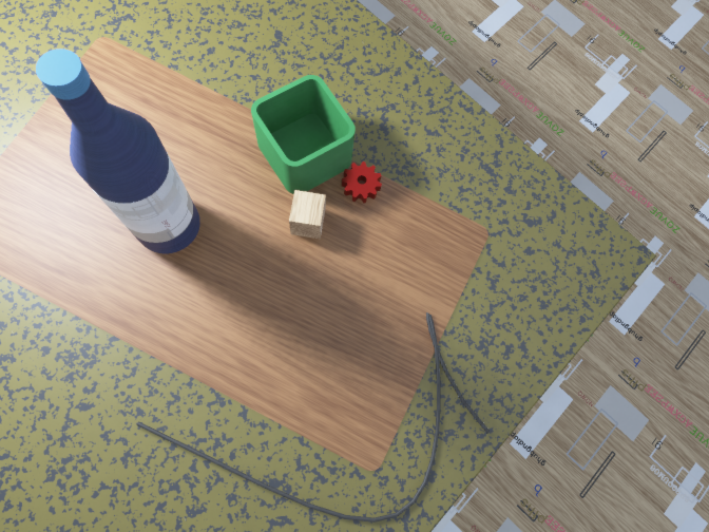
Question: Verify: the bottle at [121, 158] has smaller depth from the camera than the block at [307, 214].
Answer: yep

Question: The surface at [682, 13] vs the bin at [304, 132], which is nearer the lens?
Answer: Pretty sure it's the bin at [304, 132].

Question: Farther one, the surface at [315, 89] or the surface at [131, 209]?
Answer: The surface at [315, 89] is the farther one.

